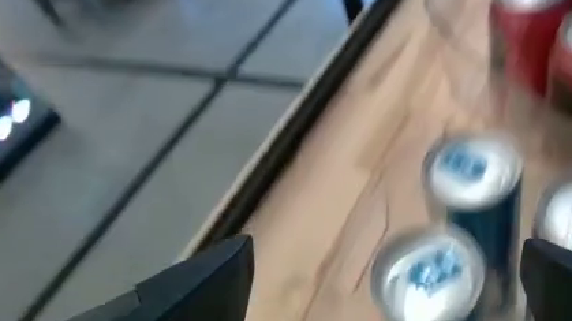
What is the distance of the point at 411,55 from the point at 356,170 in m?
0.180

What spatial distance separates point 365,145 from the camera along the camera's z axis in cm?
45.2

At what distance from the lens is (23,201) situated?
2239 mm

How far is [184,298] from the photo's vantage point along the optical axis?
74 mm

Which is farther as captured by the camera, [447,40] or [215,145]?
[215,145]

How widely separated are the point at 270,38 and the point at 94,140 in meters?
1.030

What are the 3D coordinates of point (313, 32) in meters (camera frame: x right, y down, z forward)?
(0.149, -0.659, 2.313)

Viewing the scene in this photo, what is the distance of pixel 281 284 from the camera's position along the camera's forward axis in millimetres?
380

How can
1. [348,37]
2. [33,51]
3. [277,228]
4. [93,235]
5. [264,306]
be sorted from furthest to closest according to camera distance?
[33,51] → [93,235] → [348,37] → [277,228] → [264,306]

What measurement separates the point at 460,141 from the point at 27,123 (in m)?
2.707

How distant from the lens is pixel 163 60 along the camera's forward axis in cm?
267.4

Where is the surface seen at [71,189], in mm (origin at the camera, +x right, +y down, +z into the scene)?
(-965, 135, 2165)

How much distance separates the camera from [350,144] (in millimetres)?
461

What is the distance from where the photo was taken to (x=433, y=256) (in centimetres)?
19.8

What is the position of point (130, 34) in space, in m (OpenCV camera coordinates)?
(-0.988, -0.808, 3.066)

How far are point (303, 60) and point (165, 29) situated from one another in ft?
3.862

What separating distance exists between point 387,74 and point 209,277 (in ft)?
1.538

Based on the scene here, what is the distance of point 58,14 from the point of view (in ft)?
12.196

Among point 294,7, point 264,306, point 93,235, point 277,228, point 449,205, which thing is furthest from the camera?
point 294,7

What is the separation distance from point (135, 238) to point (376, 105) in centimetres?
150.2

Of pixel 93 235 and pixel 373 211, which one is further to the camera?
pixel 93 235

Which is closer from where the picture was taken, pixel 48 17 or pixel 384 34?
pixel 384 34

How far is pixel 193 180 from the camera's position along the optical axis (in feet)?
6.162
